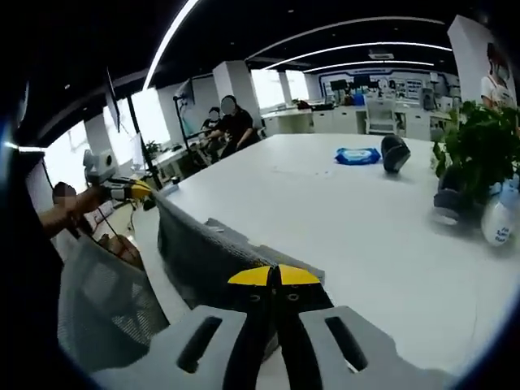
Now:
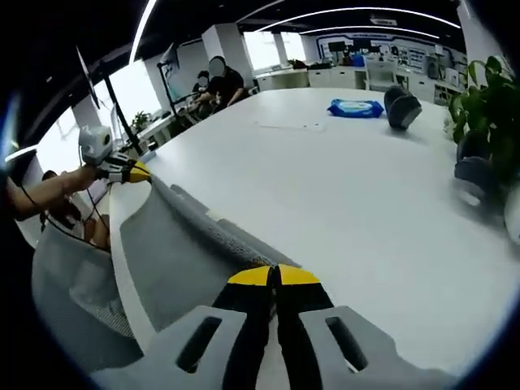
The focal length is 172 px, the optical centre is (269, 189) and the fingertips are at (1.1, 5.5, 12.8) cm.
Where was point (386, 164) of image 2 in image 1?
[380, 203]
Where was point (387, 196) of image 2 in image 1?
[380, 226]
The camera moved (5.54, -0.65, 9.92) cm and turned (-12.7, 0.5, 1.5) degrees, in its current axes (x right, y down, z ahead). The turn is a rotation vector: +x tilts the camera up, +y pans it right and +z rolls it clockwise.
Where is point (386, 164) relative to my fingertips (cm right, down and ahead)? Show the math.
Match in image 1: (380, 203)
Lens distortion: too large to triangulate
Estimated depth ≈ 26.1 cm
Right of the camera ≈ 21.5 cm
Down from the camera ≈ -4.6 cm
From the fingertips = (right, down, depth) − fingertips = (21.5, -4.6, 26.1) − (1.1, 5.5, 12.8) = (20.4, -10.1, 13.3) cm
Between the fingers? no
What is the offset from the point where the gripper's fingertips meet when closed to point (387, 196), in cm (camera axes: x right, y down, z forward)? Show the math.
Match in image 1: (380, 226)
Lens distortion: too large to triangulate
Estimated depth ≈ 21.1 cm
Right of the camera ≈ 17.4 cm
Down from the camera ≈ 1.0 cm
From the fingertips = (right, down, depth) − fingertips = (17.4, 1.0, 21.1) − (1.1, 5.5, 12.8) = (16.3, -4.5, 8.3) cm
Between the fingers? no
